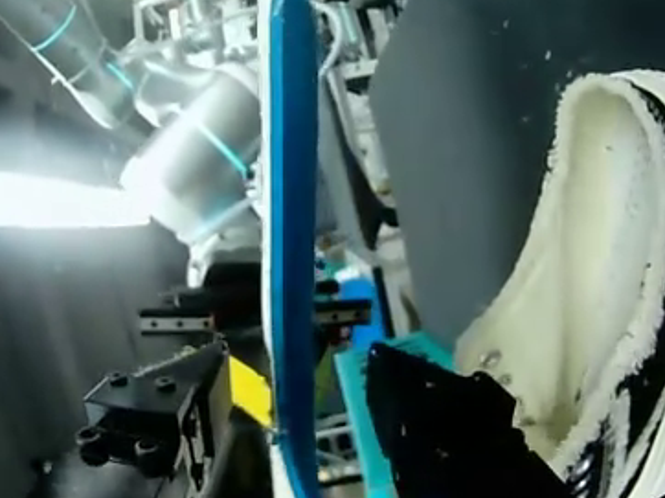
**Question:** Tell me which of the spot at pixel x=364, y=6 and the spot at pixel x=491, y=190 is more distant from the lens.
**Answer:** spot at pixel x=364, y=6

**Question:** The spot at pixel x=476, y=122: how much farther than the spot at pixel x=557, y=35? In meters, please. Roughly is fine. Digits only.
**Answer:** 0.13

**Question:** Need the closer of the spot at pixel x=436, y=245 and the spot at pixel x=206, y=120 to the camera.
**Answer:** spot at pixel x=206, y=120

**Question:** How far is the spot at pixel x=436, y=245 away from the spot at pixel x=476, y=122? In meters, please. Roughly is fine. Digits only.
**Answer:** 0.22

